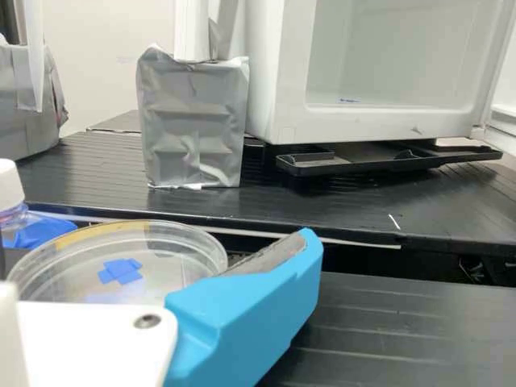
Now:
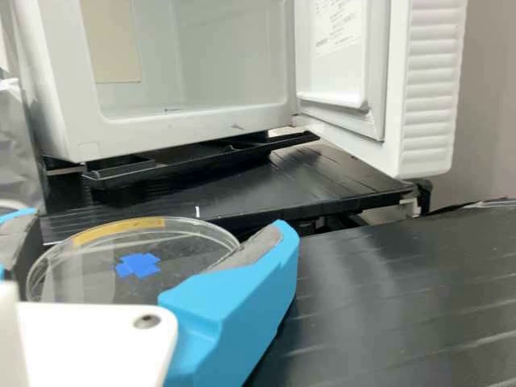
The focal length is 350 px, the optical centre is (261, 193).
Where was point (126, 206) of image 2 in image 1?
[312, 196]
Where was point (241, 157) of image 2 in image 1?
[417, 165]
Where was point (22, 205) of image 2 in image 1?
[222, 174]
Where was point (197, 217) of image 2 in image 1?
[396, 227]
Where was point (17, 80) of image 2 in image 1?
[246, 58]
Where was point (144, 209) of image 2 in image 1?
[332, 203]
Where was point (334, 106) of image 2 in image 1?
out of view
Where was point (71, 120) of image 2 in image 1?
[280, 103]
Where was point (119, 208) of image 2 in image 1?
[305, 196]
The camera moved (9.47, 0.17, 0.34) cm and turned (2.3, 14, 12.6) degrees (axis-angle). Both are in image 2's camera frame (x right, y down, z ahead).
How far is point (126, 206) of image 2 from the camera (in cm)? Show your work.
Match in image 1: (312, 196)
Lens distortion: small
Corrected for the turn = (312, 196) rotated by (-2.3, -14, -12.6) degrees = (228, 208)
Disparity in x = 228 - 126 = 102 px
Pixels from centre = 228 - 261 = -33 px
Depth = (focal length * move right - pixels from centre * move ahead) / disparity = (350 * 9.47 - (-33) * 0.34) / 102 = (3314.5 - (-11.22)) / 102 = 3325.72 / 102 = 32.6 cm
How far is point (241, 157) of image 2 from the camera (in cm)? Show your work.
Match in image 1: (417, 165)
Lens distortion: small
Corrected for the turn = (417, 165) rotated by (-2.3, -14, -12.6) degrees = (316, 159)
Disparity in x = 316 - 241 = 75 px
Pixels from centre = 316 - 261 = 55 px
Depth = (focal length * move right - pixels from centre * move ahead) / disparity = (350 * 9.47 - 55 * 0.34) / 75 = (3314.5 - 18.7) / 75 = 3295.8 / 75 = 43.9 cm
